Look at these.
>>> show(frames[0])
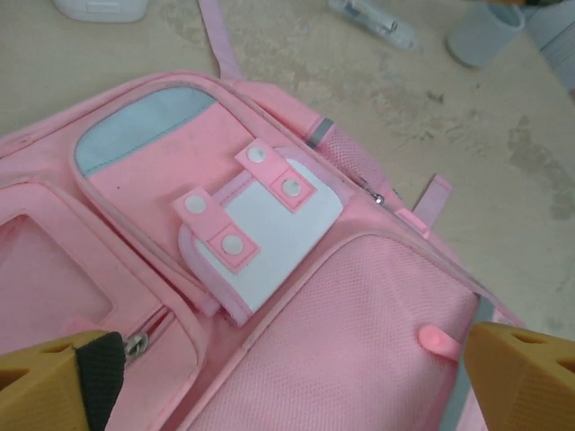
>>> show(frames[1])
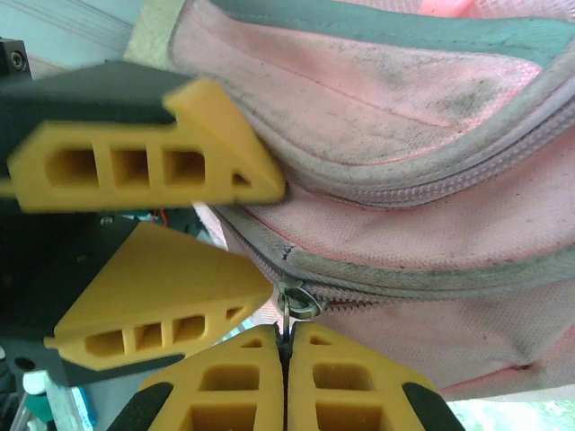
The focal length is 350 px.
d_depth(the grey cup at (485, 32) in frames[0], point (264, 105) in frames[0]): 17.0 cm
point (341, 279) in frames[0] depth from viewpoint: 21.3 cm
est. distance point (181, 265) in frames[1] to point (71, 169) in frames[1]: 5.2 cm
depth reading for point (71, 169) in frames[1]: 8.0 cm
